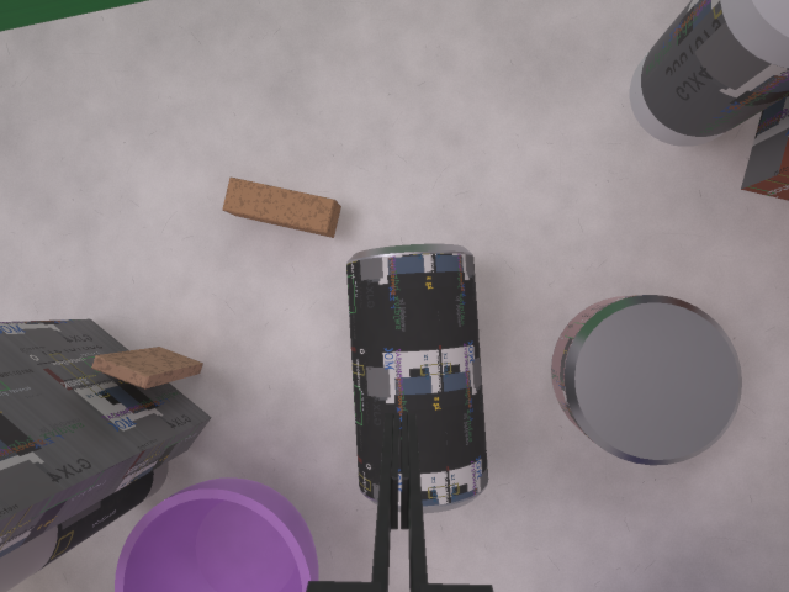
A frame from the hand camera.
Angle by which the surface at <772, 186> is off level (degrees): 90°
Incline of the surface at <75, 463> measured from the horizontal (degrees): 90°
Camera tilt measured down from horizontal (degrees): 85°
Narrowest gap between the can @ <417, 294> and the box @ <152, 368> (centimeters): 9.9cm
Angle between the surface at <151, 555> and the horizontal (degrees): 76°
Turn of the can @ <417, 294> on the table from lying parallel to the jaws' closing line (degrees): 86°
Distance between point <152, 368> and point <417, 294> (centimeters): 14.8cm
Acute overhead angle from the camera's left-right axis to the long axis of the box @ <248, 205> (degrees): 13°
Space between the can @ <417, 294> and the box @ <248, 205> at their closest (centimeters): 2.5cm
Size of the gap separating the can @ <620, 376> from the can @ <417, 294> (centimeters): 4.2cm
